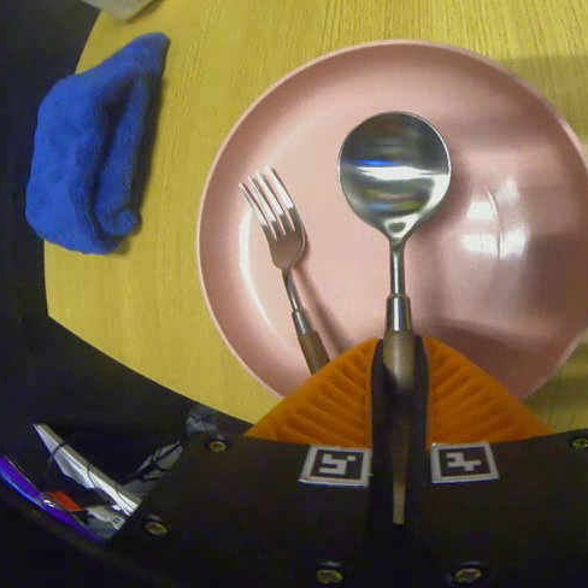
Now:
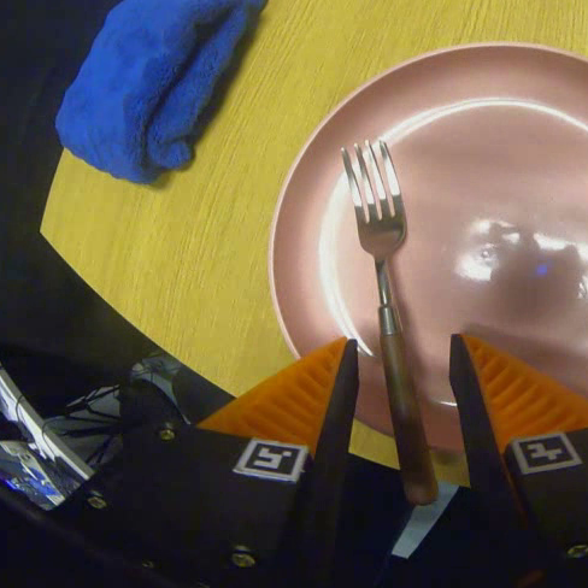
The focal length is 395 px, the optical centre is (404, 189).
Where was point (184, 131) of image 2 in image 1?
[125, 201]
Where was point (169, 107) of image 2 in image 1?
[106, 181]
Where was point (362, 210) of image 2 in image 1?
[268, 229]
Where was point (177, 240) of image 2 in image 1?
[149, 291]
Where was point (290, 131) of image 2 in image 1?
[205, 176]
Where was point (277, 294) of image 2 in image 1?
[221, 317]
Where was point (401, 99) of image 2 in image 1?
[270, 127]
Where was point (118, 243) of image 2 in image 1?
[108, 307]
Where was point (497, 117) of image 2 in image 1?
[355, 119]
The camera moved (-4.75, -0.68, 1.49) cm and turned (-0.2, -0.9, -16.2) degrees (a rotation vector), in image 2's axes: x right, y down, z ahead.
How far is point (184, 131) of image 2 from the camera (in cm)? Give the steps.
In image 1: (125, 201)
Lens distortion: too large to triangulate
Estimated depth: about 19.8 cm
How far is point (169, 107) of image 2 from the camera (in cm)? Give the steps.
In image 1: (106, 181)
Lens distortion: too large to triangulate
Estimated depth: about 19.0 cm
